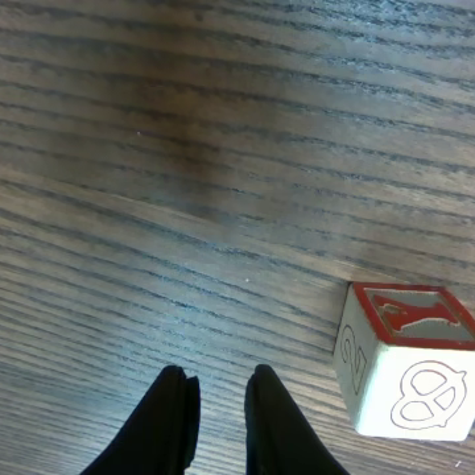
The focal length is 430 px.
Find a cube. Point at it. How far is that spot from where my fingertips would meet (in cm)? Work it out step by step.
Where the fingertips would meet: at (203, 390), depth ≈ 9.5 cm
Cube: at (418, 356), depth ≈ 10.2 cm
Forward = object depth − fingertip depth = 10.2 − 9.5 = 0.7 cm
Right of the fingertips ≈ 5.2 cm
Down from the fingertips ≈ -0.5 cm
Distance = √(forward² + right² + down²) = √(0.7² + 5.2² + (-0.5)²) = 5.3 cm
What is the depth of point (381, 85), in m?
0.106
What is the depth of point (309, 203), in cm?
11.9
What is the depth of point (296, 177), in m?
0.116
